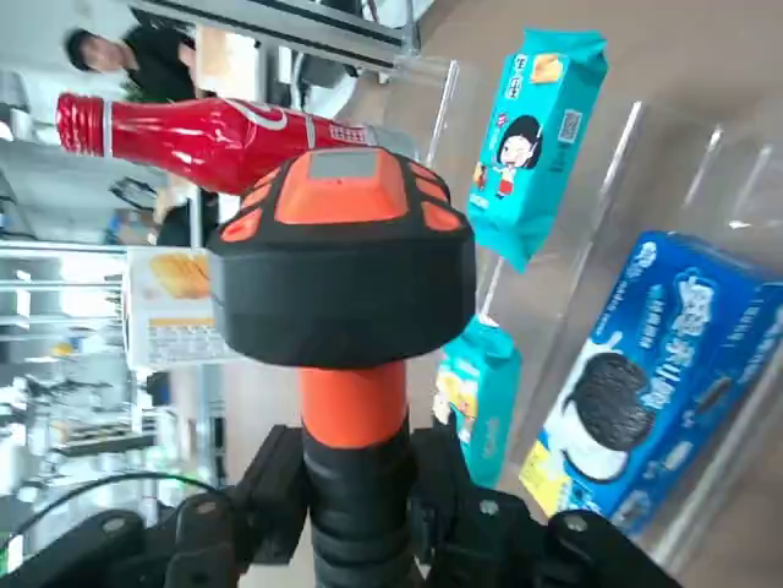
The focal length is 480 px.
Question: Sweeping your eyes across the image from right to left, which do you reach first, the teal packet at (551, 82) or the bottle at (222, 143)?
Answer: The teal packet

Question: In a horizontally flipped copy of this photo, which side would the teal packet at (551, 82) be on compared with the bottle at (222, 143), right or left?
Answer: Left

